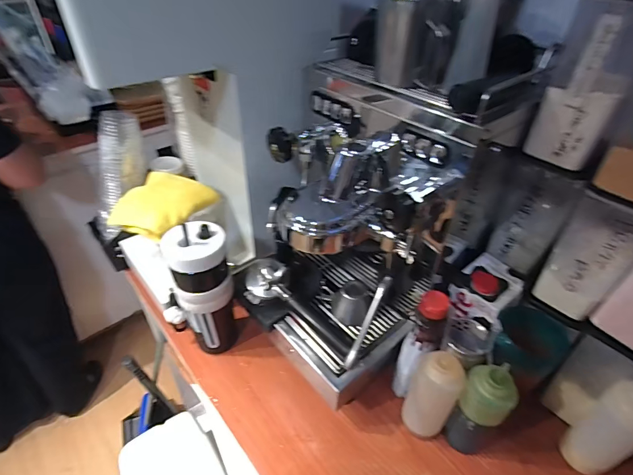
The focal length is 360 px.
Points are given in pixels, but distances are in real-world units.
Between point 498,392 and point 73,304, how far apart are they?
1741 millimetres

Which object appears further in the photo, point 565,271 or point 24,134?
point 24,134

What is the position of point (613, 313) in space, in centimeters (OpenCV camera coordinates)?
(36.4, 9.4, 44.4)

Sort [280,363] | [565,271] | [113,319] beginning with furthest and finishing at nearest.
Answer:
[113,319], [280,363], [565,271]

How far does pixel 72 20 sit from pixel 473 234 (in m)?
0.584

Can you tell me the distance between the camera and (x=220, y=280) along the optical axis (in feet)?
1.800

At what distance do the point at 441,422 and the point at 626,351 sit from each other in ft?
0.799

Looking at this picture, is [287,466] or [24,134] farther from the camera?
[24,134]

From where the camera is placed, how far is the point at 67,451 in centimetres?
132.4

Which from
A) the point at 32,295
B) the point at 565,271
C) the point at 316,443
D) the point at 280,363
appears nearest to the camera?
the point at 565,271

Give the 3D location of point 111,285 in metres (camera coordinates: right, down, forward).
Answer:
(-0.937, 0.219, 1.652)

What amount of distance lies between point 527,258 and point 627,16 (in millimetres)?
297

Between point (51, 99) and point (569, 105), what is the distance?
141.3 cm

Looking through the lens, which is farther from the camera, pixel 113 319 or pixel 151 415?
pixel 113 319

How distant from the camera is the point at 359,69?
50.1 cm

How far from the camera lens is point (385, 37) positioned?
419 millimetres

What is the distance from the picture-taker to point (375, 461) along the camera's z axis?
19.83 inches

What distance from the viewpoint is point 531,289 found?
51.4cm

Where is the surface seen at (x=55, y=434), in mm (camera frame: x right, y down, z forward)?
(-1006, 758, 1394)

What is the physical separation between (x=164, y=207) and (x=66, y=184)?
42.91 inches

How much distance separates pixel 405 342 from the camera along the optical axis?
20.44 inches

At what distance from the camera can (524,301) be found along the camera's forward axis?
1.701 ft

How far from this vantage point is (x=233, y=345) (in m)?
0.640
